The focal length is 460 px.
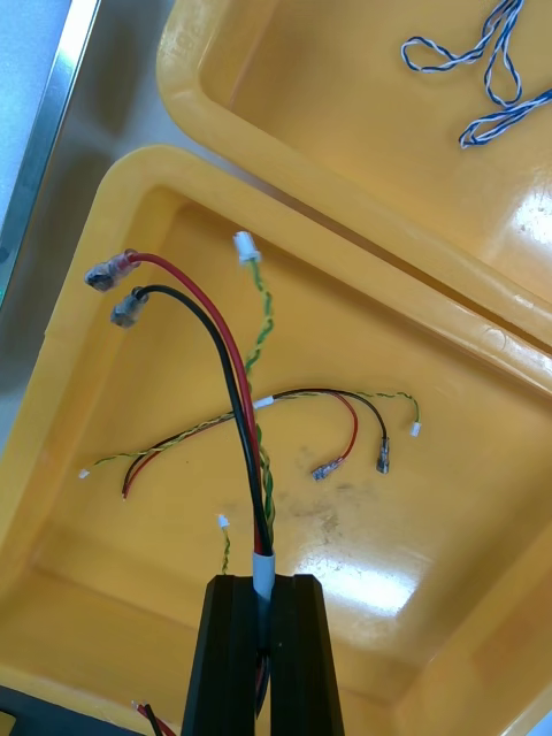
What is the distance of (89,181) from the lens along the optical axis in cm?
23.3

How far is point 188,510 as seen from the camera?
0.963ft

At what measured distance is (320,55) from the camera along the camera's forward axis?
0.21 meters

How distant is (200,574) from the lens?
0.31m

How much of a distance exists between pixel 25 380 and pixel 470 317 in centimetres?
24.4

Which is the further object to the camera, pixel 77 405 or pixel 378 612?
pixel 378 612

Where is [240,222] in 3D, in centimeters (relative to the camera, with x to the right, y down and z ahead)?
(-1.0, -5.6, 17.5)

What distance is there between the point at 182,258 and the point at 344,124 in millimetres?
105

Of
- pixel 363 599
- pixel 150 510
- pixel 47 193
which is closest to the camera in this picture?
pixel 47 193

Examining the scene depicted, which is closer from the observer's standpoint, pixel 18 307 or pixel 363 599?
pixel 18 307

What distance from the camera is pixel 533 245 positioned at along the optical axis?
24.0 centimetres

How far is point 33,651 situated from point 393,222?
1.013 feet

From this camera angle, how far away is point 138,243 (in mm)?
198

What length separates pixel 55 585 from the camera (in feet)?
1.01

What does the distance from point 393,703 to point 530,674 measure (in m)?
0.12

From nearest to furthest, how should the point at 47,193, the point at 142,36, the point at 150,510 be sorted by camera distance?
1. the point at 142,36
2. the point at 47,193
3. the point at 150,510

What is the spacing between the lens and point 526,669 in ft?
0.90

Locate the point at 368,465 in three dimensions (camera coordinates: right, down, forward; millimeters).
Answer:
(64, 61, 282)

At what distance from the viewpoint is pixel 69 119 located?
0.22 m

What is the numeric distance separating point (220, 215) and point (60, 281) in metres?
0.12

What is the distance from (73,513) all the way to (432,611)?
0.852 ft

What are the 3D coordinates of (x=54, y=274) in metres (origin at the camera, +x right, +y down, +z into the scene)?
(-0.116, -0.051, 0.248)

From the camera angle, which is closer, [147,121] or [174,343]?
[147,121]
